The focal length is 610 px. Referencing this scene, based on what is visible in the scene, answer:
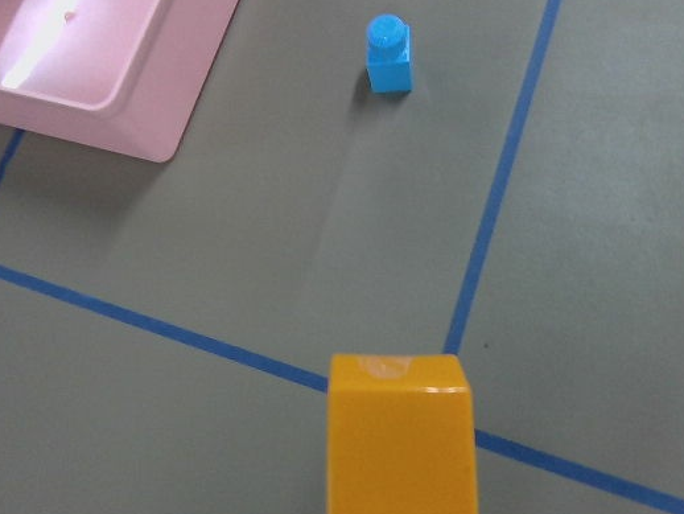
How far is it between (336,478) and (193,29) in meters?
0.40

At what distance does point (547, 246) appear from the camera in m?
0.41

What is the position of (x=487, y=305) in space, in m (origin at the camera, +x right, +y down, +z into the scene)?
(0.097, 0.032, 0.406)

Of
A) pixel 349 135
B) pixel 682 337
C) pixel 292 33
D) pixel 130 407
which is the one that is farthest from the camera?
pixel 292 33

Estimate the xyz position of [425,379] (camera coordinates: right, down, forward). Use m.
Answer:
(0.019, 0.027, 0.137)

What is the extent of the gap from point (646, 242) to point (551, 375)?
4.30 inches

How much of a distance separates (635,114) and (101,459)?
0.44 metres

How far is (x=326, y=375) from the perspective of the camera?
414mm

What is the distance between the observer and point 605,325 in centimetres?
39.0

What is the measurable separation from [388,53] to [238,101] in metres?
0.13

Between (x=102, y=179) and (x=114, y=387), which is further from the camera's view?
(x=102, y=179)

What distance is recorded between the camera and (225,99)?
1.604 ft

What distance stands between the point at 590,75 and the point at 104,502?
451 millimetres

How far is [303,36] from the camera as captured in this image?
0.49m

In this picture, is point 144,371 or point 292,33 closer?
point 144,371

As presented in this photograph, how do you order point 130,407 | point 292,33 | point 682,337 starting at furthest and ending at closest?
point 292,33 > point 130,407 > point 682,337

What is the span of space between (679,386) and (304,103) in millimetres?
324

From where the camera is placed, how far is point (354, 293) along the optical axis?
0.42 metres

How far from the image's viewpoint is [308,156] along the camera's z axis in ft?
1.52

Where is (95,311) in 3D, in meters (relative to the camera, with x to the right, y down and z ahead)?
(-0.183, 0.040, 0.455)

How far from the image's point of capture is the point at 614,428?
372mm

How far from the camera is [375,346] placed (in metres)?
0.41
